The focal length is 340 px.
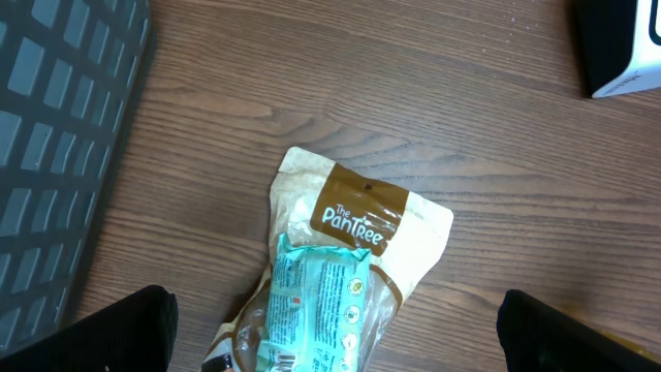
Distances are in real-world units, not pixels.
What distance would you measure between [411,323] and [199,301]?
7.51 inches

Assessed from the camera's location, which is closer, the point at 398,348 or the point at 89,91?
the point at 89,91

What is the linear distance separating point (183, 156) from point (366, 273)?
0.626 ft

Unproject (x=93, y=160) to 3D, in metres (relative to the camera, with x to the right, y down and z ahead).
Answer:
(-0.169, -0.019, 0.235)

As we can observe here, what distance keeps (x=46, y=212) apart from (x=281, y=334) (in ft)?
0.56

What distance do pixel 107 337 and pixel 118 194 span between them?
0.27 metres

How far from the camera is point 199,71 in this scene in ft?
1.01

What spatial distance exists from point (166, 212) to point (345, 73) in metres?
0.21

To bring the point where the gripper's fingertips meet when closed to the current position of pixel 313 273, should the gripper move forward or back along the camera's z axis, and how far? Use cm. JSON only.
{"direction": "forward", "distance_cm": 14.8}

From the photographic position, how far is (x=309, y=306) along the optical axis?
0.24 m

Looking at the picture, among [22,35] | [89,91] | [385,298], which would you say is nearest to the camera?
[22,35]

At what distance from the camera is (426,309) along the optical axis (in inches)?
12.08

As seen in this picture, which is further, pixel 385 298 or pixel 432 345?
pixel 432 345

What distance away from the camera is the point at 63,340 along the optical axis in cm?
6.2

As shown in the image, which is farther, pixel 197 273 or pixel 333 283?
pixel 197 273

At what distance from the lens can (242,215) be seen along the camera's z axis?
30.1cm

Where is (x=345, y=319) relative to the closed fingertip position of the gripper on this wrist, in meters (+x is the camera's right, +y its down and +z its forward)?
(0.010, 0.060, 0.143)

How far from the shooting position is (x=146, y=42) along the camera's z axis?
278mm

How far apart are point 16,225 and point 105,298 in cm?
13.8

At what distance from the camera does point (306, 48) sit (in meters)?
0.32

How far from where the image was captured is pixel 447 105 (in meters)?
0.32

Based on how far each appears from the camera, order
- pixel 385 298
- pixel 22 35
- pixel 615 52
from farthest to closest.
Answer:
pixel 615 52
pixel 385 298
pixel 22 35

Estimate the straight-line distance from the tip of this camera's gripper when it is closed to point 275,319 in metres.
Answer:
0.17

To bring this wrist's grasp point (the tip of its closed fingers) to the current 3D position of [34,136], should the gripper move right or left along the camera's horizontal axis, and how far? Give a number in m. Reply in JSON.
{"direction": "left", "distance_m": 0.154}

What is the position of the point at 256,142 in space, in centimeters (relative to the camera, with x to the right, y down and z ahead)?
(-6.9, -4.1, 30.6)

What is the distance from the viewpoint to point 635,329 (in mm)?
318

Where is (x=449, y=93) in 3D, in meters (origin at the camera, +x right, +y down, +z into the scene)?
(0.113, -0.090, 0.322)
